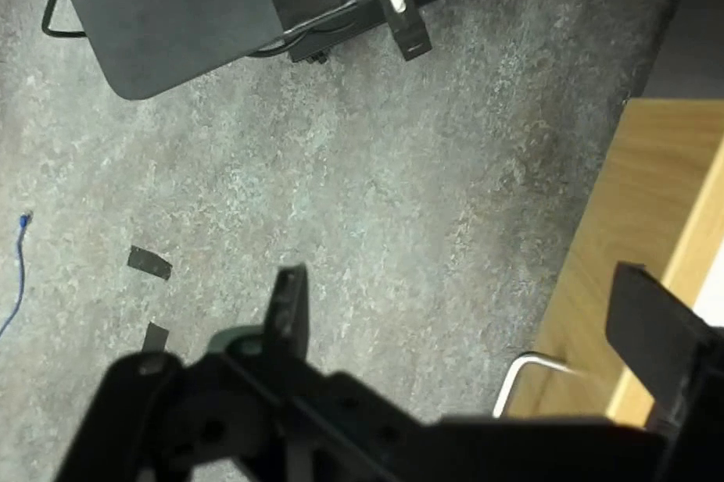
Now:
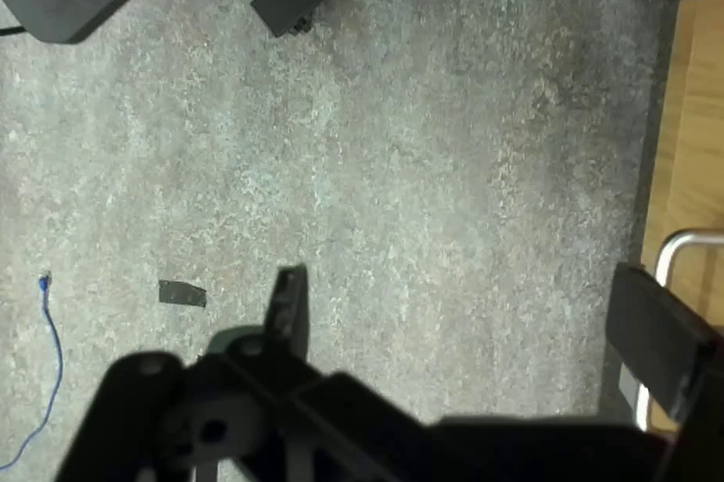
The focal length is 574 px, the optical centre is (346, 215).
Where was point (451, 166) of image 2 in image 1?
[417, 213]
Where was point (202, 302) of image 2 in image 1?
[165, 275]
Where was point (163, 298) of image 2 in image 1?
[131, 262]
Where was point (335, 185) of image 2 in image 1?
[312, 203]
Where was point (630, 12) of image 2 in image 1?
[601, 123]
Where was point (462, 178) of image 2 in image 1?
[424, 226]
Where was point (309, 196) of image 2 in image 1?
[286, 206]
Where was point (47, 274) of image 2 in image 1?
[29, 213]
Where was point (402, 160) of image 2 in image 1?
[376, 196]
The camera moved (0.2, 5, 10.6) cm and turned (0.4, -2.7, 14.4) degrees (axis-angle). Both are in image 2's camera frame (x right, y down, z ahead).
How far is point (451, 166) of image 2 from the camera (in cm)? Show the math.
Same point in image 1: (417, 213)
Lens distortion: small
Without the rotation = (417, 213) rotated by (-0.4, 2.7, -14.4) degrees = (442, 196)
Disparity in y = 196 - 166 = 30 px
Pixels from centre = 196 - 215 = -19 px
Depth = (focal length · move down - pixels from centre · move ahead) / disparity = (574 · 5 - (-19) · 10.6) / 30 = (2870 - (-201.4)) / 30 = 3071.4 / 30 = 102.4 cm
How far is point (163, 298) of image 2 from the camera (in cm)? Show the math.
Same point in image 1: (131, 262)
Lens distortion: small
Without the rotation = (131, 262) rotated by (-0.4, 2.7, -14.4) degrees = (179, 313)
Disparity in x = 179 - 163 = 16 px
Pixels from centre = 179 - 346 = -167 px
Depth = (focal length · move right - pixels from centre · move ahead) / disparity = (574 · 0.2 - (-167) · 10.6) / 16 = (114.8 - (-1770.2)) / 16 = 1885 / 16 = 117.8 cm
